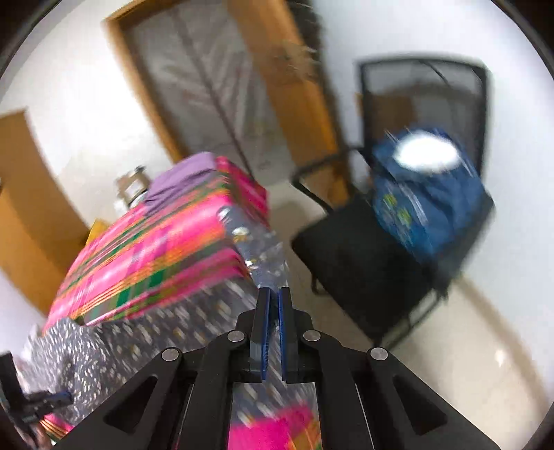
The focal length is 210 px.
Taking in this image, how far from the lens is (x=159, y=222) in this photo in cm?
41.7

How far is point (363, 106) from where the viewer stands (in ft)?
1.793

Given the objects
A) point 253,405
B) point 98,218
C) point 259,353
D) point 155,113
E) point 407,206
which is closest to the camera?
point 259,353

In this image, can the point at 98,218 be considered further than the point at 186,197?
Yes

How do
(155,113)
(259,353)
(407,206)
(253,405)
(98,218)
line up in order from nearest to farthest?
(259,353), (253,405), (407,206), (155,113), (98,218)

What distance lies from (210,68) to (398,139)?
1.511m

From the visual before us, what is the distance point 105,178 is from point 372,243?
5.530 feet

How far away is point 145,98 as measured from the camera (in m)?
0.966

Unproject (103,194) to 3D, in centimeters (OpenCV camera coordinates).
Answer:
(-130.2, -32.8, 119.9)

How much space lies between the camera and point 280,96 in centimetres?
104.4

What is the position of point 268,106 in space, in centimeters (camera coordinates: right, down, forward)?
(-6.7, -106.1, 149.4)

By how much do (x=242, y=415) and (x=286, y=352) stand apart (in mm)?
96

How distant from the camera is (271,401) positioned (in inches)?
4.62

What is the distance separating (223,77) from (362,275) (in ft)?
5.379

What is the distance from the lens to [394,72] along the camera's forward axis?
379mm

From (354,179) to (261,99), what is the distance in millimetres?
990

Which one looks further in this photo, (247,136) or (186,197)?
(247,136)

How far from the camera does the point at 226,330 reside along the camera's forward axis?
0.167 meters

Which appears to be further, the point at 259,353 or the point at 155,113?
the point at 155,113

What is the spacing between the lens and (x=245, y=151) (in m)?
1.670

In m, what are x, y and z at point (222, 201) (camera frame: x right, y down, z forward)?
(-0.093, -0.062, 0.359)

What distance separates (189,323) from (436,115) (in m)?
0.617

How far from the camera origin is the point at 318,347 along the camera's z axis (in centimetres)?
6.9
